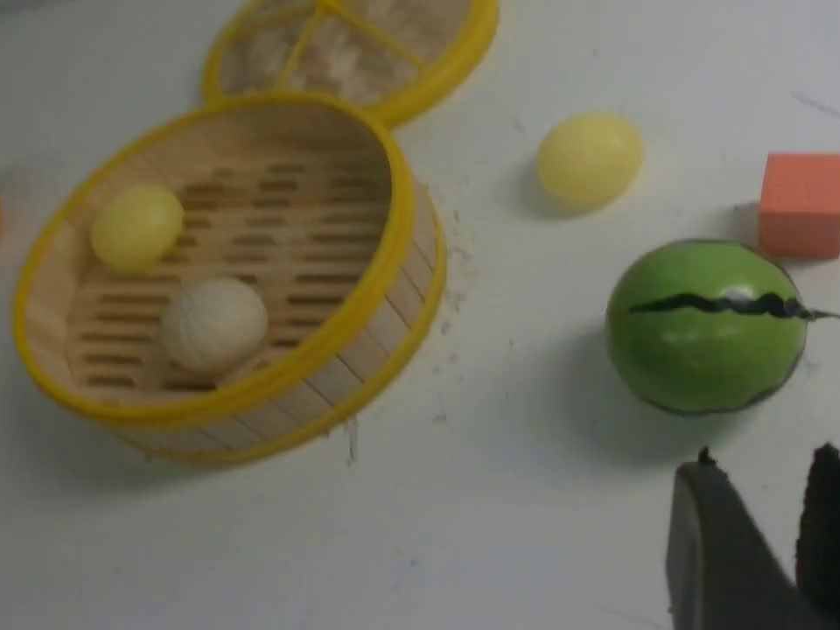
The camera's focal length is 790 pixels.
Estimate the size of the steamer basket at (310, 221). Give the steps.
True size ≈ 19.7 cm
Edge pixels: (55, 400), (408, 171)
Size in the image = √((408 − 55)² + (400 − 171)²) = 421 px
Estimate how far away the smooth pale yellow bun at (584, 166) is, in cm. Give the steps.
True size ≈ 5.0 cm
Edge pixels: (562, 200), (618, 116)
Size in the image = √((618 − 562)² + (200 − 116)²) = 101 px
Depth = focal length × true size / size in the image = 790 × 5.0 / 101 = 39.1 cm
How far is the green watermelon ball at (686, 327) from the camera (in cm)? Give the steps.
True size ≈ 7.3 cm
Edge pixels: (607, 327), (806, 327)
Size in the image = 806 − 607 = 199 px
Depth = focal length × true size / size in the image = 790 × 7.3 / 199 = 29.0 cm
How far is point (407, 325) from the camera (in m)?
0.391
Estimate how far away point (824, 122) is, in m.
0.404
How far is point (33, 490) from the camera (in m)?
0.433
